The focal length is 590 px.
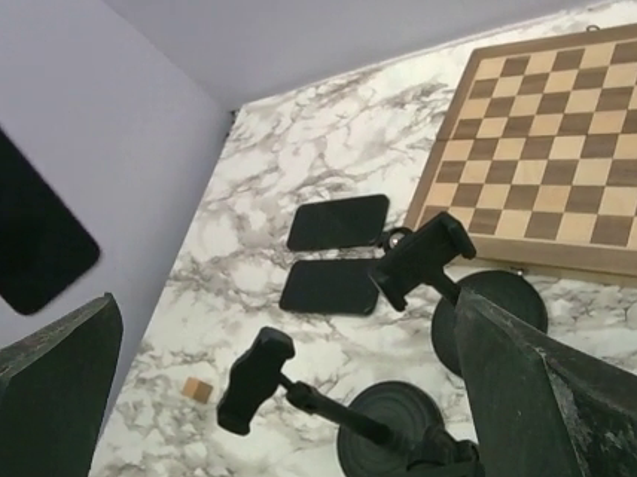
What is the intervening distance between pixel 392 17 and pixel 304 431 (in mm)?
558

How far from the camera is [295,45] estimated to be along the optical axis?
915 mm

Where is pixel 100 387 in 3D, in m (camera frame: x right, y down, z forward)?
(-0.051, 0.035, 0.135)

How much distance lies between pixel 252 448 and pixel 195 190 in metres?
0.529

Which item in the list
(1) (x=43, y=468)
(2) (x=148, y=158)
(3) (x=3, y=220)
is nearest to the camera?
(1) (x=43, y=468)

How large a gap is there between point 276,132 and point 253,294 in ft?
0.992

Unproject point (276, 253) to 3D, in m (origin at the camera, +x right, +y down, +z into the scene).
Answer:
(-0.059, 0.020, 0.810)

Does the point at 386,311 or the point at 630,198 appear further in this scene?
the point at 386,311

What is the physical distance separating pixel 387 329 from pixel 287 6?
499 millimetres

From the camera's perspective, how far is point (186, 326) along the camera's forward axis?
851 millimetres

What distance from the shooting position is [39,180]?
0.387m

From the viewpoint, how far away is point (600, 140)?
561mm

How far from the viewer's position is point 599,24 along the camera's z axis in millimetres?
668

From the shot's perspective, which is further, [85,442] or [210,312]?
[210,312]

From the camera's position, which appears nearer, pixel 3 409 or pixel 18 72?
pixel 3 409

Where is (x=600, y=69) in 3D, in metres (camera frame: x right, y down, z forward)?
(0.292, -0.176, 0.604)

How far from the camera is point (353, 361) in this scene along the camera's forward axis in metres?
0.640

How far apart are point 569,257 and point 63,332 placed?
49.0 centimetres

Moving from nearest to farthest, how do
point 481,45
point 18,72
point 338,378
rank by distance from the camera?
point 338,378 < point 481,45 < point 18,72

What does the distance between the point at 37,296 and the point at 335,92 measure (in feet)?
2.069

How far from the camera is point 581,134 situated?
0.579 m

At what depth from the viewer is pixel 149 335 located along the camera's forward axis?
2.939ft

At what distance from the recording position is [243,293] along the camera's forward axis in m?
0.810
